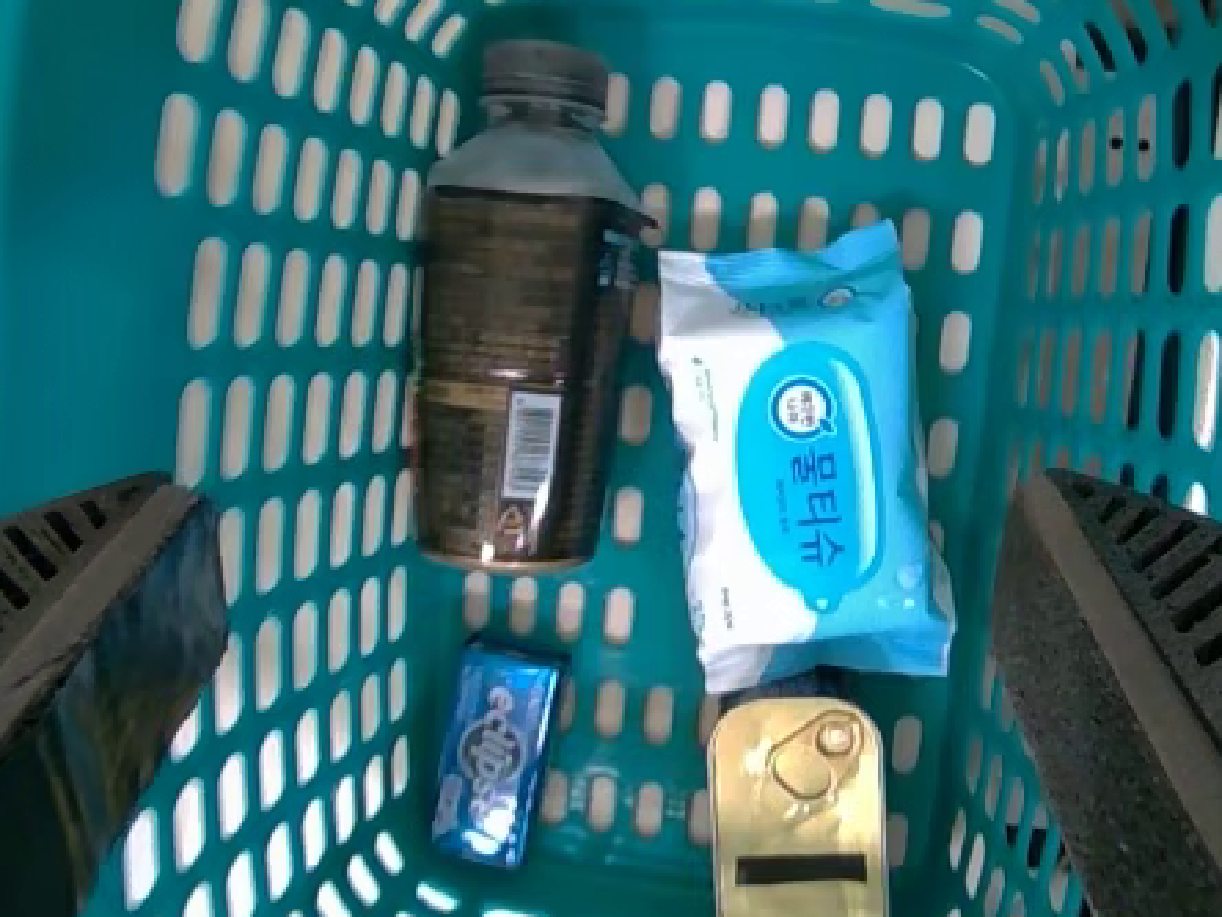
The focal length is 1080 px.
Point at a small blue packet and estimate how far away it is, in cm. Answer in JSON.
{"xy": [496, 755], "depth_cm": 38.2}
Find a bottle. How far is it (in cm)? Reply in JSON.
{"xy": [535, 331], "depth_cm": 32.2}
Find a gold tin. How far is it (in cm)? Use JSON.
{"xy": [796, 868], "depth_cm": 35.0}
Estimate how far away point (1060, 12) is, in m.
0.31
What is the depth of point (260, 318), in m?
0.28
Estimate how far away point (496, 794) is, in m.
0.38
